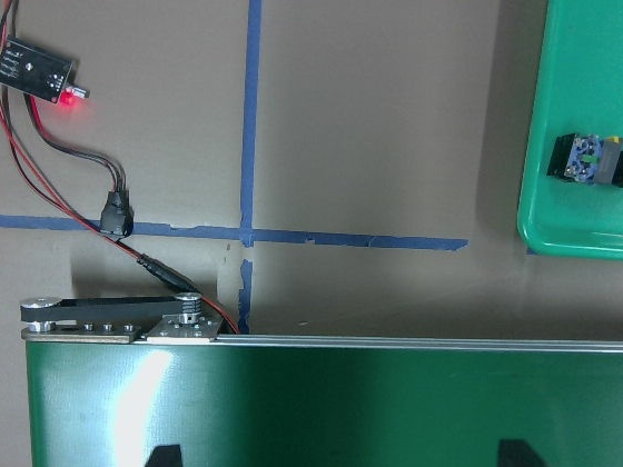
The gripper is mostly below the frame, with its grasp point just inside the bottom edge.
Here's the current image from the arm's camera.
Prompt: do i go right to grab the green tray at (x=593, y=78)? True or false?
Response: True.

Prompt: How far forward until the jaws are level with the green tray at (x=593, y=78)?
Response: The fingertips would come level with the green tray at (x=593, y=78) after a forward move of 28.0 centimeters.

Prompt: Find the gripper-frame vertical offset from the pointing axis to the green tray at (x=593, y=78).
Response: The gripper's vertical error to the green tray at (x=593, y=78), expressed in its own frame, is 18.2 centimeters up.

